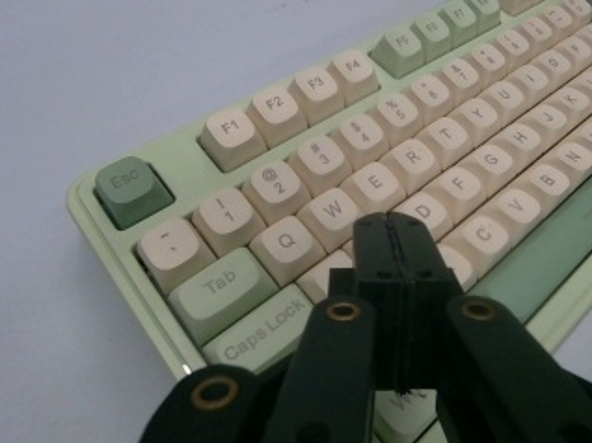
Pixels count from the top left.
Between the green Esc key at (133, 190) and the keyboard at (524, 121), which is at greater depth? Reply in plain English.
Between the green Esc key at (133, 190) and the keyboard at (524, 121), the greater distance from the camera belongs to the keyboard.
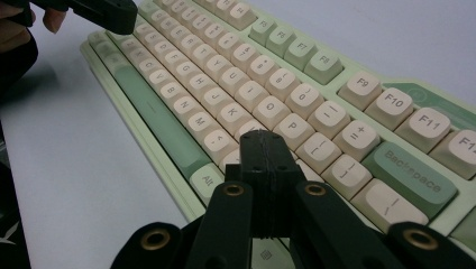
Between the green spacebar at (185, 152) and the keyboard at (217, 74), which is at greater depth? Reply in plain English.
Between the green spacebar at (185, 152) and the keyboard at (217, 74), the greater distance from the camera belongs to the keyboard.
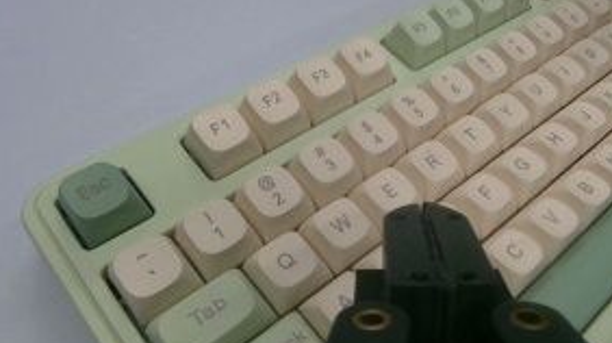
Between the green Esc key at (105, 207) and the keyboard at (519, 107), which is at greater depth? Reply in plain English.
Between the green Esc key at (105, 207) and the keyboard at (519, 107), the greater distance from the camera belongs to the keyboard.
